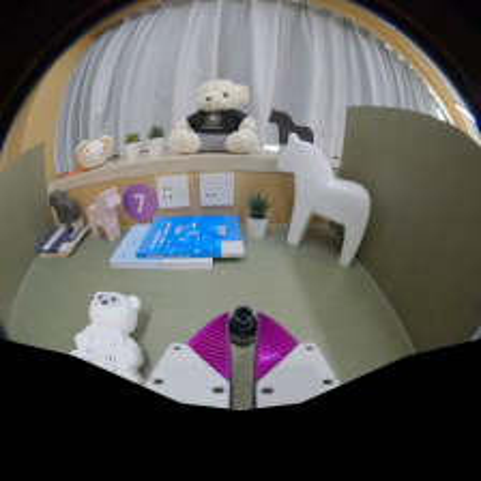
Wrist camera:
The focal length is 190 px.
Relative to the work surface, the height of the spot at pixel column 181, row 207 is 6 cm.
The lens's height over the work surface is 26 cm.
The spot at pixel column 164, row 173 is 16 cm above the work surface.
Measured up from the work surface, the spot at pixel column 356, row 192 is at 18 cm.
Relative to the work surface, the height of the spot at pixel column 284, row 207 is 6 cm.
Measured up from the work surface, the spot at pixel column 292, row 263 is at 0 cm.
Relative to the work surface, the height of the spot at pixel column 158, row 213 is 5 cm.
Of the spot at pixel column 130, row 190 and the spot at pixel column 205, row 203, the spot at pixel column 205, row 203 is lower.
